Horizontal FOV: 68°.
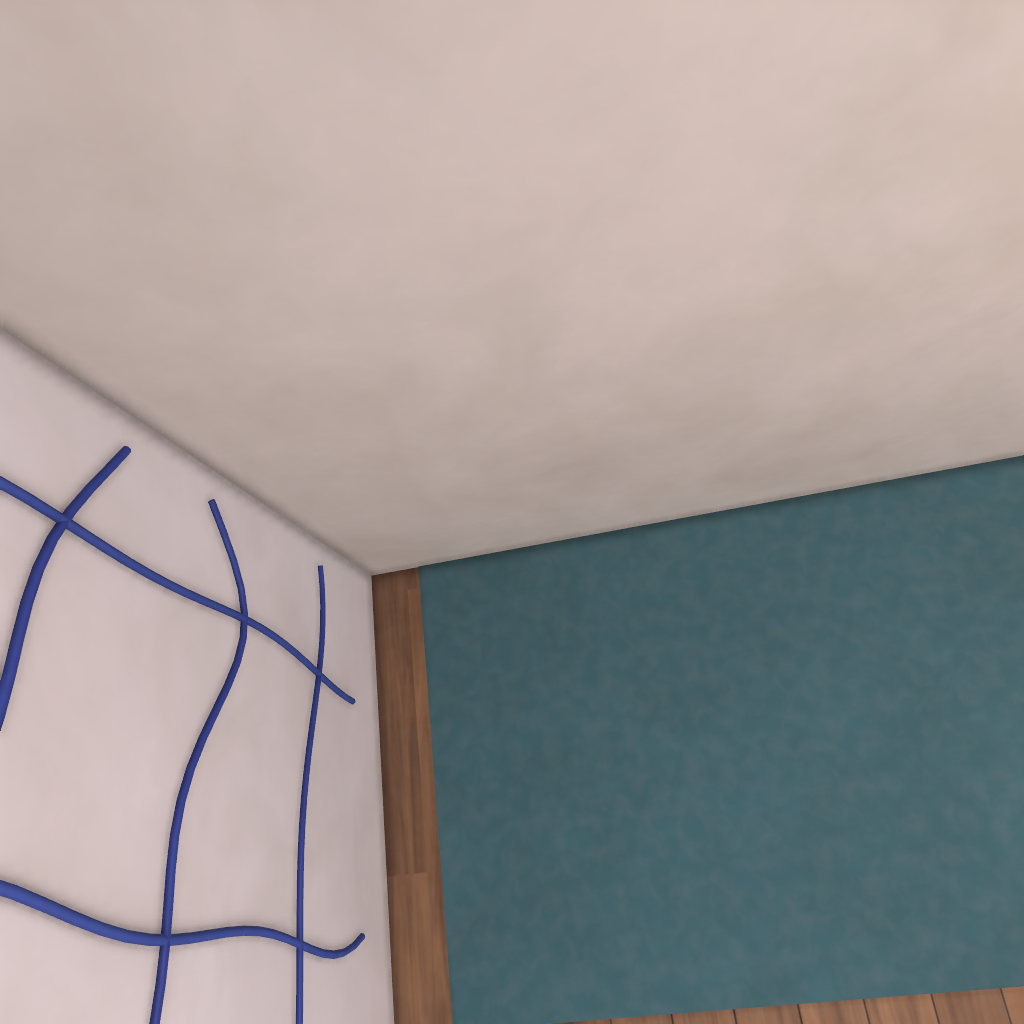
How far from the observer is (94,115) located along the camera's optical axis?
2.535 feet

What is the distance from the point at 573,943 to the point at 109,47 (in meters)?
1.92

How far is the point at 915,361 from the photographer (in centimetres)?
144.7

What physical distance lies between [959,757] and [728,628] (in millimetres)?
590

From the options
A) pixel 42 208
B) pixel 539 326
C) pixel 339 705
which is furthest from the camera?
pixel 339 705

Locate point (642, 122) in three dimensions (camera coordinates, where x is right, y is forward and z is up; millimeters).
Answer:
(147, 860, 440)

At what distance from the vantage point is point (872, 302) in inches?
49.08

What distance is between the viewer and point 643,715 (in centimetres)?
196.7

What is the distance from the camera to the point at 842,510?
2032 mm

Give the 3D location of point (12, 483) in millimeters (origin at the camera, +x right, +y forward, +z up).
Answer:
(-666, 1015, 38)

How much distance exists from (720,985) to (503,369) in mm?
1474

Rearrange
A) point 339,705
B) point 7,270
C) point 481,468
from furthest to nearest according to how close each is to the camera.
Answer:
1. point 339,705
2. point 481,468
3. point 7,270

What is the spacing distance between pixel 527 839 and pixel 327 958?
1.798 feet

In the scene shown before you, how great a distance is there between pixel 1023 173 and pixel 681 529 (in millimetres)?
1227

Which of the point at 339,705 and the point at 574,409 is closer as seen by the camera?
the point at 574,409

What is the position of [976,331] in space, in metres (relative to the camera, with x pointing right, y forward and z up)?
(0.836, 1.371, 0.325)

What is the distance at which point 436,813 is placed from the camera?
78.87 inches

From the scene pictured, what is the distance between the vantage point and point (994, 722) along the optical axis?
1.79 meters

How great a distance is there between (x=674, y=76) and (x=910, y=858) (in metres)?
1.72

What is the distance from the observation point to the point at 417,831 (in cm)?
199.8

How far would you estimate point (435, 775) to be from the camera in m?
2.03

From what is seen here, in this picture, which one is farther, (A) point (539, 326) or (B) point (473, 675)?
(B) point (473, 675)

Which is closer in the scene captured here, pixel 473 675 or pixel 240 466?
pixel 240 466
